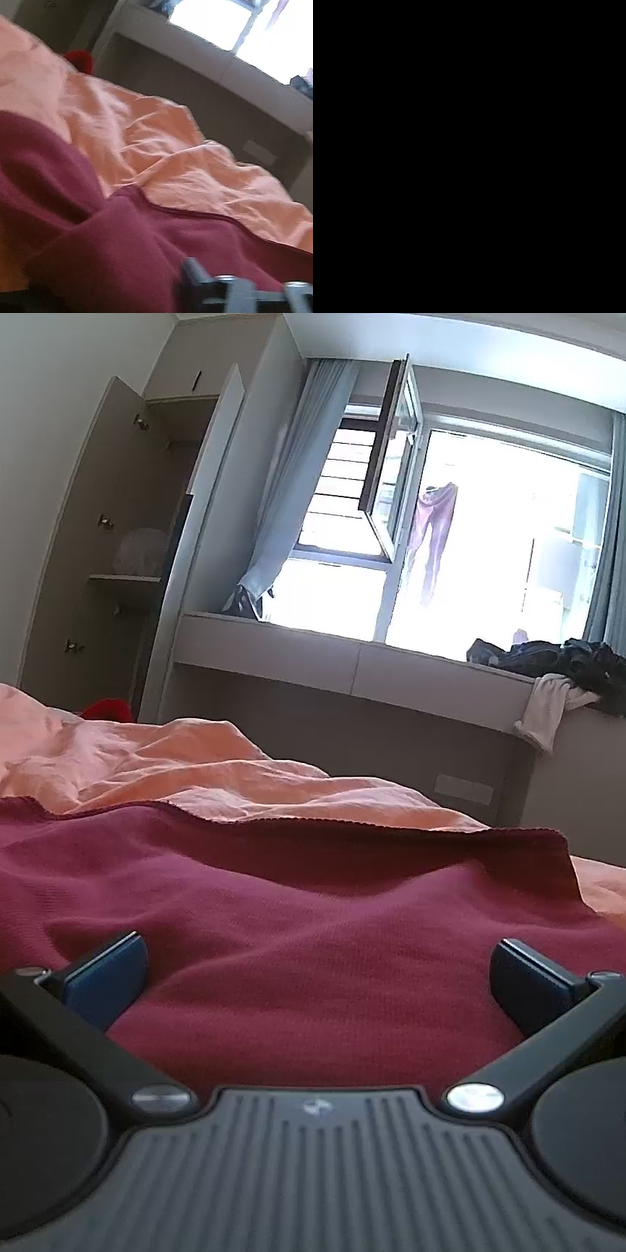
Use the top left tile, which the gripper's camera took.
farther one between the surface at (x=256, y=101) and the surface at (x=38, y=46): the surface at (x=256, y=101)
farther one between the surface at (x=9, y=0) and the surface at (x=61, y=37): the surface at (x=61, y=37)
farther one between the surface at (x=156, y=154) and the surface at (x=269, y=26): the surface at (x=269, y=26)
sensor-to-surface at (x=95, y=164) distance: 1.4 feet
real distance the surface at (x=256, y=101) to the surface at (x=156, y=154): 4.5 feet
